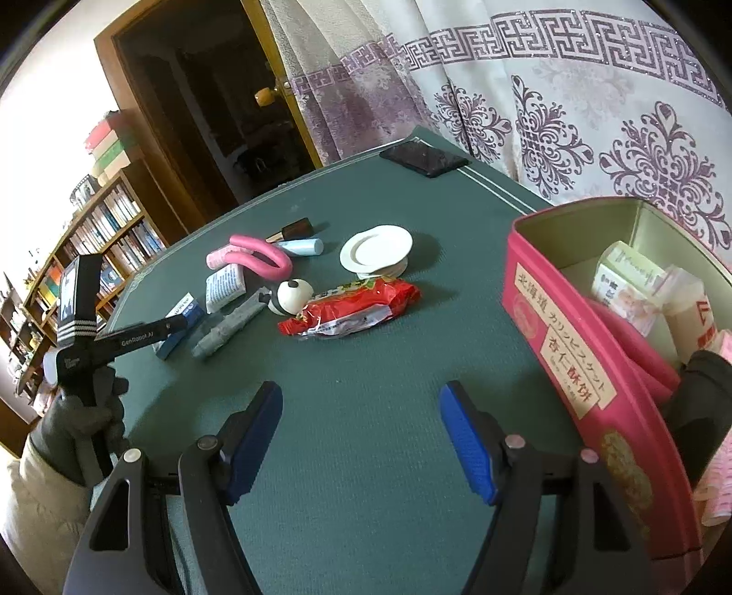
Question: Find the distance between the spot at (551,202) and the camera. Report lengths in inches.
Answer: Looks like 9.8 in.

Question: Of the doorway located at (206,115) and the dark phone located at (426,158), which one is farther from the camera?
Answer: The doorway is further away.

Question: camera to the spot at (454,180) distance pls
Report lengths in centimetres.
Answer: Close to 33.5 cm.

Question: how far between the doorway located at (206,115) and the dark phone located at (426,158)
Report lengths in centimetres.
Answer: They're about 299.2 cm apart.

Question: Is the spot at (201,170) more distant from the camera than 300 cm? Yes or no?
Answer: No.

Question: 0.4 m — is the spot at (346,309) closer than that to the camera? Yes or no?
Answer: Yes.

